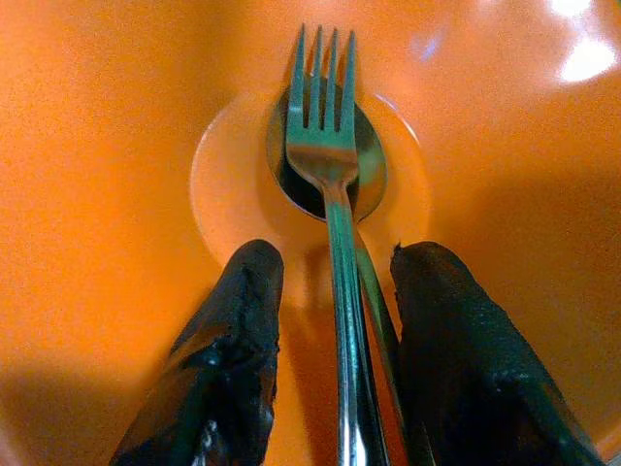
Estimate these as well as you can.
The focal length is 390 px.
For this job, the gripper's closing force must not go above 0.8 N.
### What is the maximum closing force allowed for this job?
The maximum closing force allowed is 0.8 N.

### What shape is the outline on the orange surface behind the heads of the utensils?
The outline is round, like a circle.

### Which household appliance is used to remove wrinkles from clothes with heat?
An iron

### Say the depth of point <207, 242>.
Approx. 127 mm.

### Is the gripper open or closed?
The gripper is open, with a gap between its two dark fingers.

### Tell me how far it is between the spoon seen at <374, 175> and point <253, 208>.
Approx. 46 mm.

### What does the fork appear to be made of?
The fork appears to be made of shiny metal.

